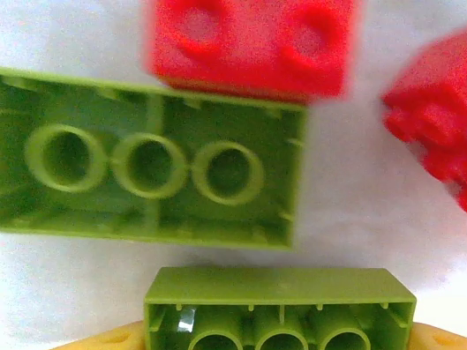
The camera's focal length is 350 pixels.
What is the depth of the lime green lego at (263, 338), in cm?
8.4
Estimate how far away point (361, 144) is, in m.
0.097
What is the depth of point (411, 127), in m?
0.082
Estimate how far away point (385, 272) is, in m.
0.101
